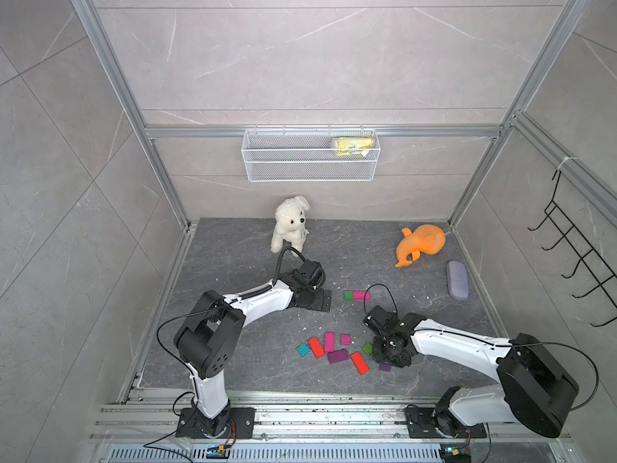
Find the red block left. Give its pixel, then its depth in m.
(318, 350), 0.874 m
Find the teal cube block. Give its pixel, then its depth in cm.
(303, 350), 86.9 cm
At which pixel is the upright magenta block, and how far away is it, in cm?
(329, 337), 90.2 cm
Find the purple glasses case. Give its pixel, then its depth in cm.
(457, 273), 102.9 cm
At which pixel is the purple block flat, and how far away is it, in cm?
(340, 354), 86.7 cm
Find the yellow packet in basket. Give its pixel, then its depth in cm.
(362, 146), 86.5 cm
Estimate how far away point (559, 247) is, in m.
0.77
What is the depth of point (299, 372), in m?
0.84
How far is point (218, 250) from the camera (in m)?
1.14
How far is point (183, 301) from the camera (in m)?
0.99
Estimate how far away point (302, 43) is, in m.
0.75
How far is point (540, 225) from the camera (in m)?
0.82
